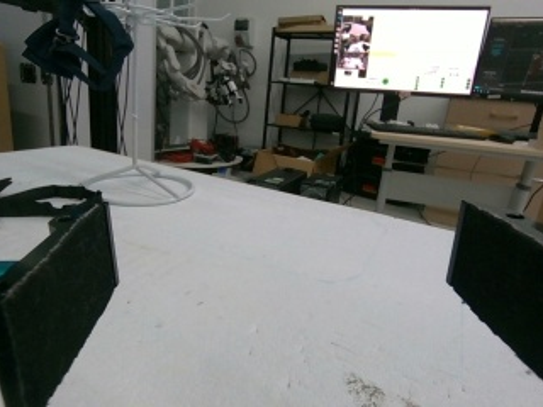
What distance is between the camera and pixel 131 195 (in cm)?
42.6

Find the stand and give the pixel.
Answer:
[139,178]

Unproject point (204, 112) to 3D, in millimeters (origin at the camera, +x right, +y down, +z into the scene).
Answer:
(-594, -801, 3215)

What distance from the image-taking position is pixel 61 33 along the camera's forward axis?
374 millimetres

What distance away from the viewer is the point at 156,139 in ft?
9.490

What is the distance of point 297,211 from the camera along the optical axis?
1.413 ft

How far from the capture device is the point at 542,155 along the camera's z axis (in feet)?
4.197

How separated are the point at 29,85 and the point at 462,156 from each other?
2520 mm

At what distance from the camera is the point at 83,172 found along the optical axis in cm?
50.4

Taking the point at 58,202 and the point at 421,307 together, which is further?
the point at 58,202

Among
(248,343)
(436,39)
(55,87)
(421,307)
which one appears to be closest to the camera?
(248,343)

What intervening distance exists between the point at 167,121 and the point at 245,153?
2.477 ft

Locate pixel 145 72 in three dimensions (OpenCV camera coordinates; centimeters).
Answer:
(-81.6, -84.9, 231.5)

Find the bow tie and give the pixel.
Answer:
(11, 202)

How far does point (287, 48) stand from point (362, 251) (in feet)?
10.331

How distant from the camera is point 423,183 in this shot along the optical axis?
1.831m

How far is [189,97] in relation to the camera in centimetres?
287.3

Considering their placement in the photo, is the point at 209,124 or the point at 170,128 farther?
the point at 209,124

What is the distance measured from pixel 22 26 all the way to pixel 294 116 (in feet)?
6.512
